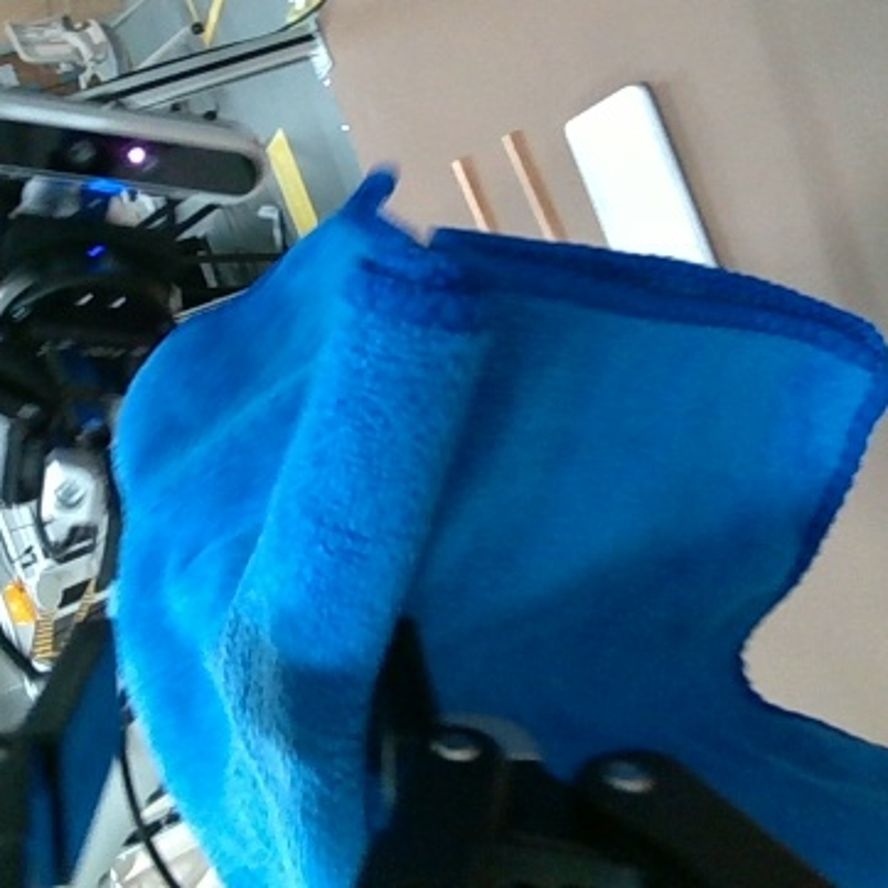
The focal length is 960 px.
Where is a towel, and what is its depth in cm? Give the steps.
Pixel: (574, 458)
Edge pixels: (124, 541), (820, 541)
Size in the image = 820 − 124 = 696 px
Real size ≈ 11.9 cm
Distance = focal length × real size / size in the image = 960 × 11.9 / 696 = 16.4 cm
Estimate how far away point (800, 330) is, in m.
0.15
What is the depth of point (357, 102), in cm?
125.0
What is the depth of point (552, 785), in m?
0.12
